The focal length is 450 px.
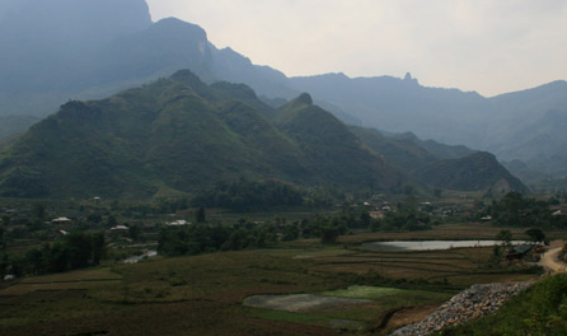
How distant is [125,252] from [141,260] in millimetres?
7272

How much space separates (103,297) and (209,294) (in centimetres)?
869

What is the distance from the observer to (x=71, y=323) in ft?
96.0

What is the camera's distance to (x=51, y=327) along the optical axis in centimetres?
2843

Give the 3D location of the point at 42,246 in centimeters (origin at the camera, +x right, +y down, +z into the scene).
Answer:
(-3257, 1077, 6163)

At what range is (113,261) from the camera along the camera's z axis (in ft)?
198

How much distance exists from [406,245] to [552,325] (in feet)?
202

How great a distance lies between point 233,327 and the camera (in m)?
27.8

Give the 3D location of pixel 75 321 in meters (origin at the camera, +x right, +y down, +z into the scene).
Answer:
(-13.85, 10.30, 29.93)

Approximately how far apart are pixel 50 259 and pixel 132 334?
32688mm

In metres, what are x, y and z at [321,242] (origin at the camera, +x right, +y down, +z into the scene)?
(6.32, 12.52, 73.36)

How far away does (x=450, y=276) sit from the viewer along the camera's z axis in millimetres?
41705

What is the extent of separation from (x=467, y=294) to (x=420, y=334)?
17.2 feet

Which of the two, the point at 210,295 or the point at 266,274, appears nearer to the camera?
the point at 210,295

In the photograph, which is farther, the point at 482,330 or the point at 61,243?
the point at 61,243

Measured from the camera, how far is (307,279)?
4430 cm

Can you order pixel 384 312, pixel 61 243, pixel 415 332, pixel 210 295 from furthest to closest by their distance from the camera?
pixel 61 243
pixel 210 295
pixel 384 312
pixel 415 332

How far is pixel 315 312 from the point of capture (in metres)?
31.9

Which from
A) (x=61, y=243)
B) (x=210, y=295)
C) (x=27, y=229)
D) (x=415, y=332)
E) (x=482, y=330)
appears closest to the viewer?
(x=482, y=330)

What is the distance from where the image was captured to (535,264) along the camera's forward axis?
43.0 metres

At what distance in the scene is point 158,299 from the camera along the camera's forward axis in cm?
3640

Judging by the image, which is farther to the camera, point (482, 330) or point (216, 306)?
point (216, 306)

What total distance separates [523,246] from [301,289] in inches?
1068
